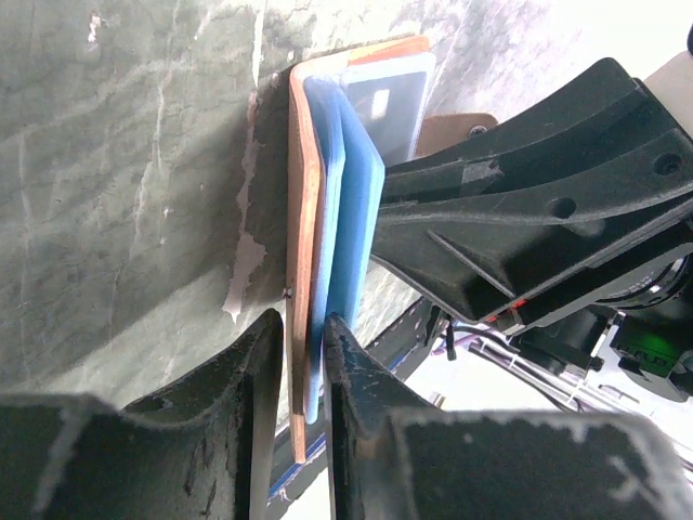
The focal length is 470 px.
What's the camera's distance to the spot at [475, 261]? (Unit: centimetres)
19.1 cm
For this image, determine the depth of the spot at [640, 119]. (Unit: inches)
6.9 in
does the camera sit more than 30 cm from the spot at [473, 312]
no
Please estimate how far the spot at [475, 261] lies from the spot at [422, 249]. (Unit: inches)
0.9 in
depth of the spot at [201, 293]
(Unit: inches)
6.3 in
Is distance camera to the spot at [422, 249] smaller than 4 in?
no
